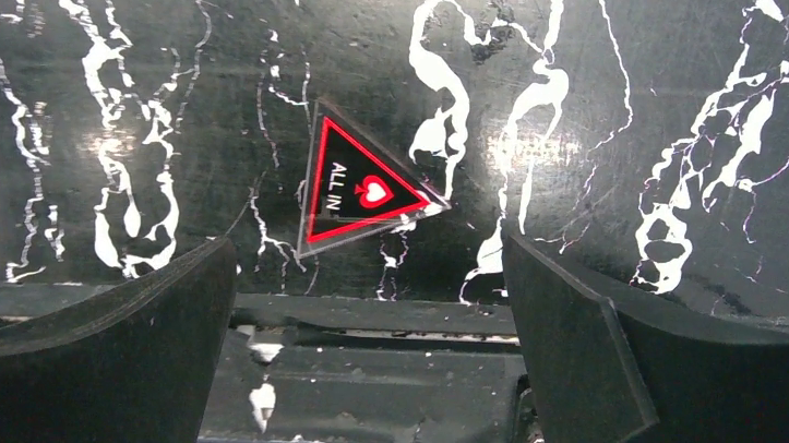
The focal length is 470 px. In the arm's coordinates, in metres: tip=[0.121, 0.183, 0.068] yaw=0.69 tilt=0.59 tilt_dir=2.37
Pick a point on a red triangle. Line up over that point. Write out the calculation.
Red triangle: pixel (330, 127)
Going straight down, the gripper lands at: (365, 192)
Offset right in the picture ≈ -0.014 m
Offset up in the picture ≈ 0.027 m
Picture right, in the arm's axes = (cos(yaw), sin(yaw)) = (cos(0.69), sin(0.69)) = (0.771, 0.637)
Picture up, in the arm's axes = (-sin(yaw), cos(yaw)) = (-0.637, 0.771)
Move = offset right · picture right + offset up · picture up = -0.014 · (0.771, 0.637) + 0.027 · (-0.637, 0.771) = (-0.028, 0.012) m
Goal = tip + move = (0.121, 0.183) + (-0.028, 0.012) = (0.093, 0.195) m
Length of the move = √((-0.028)² + 0.012²) = 0.030 m
Lined up before moving (within 0.02 m)? 0.030 ≥ 0.02, so no
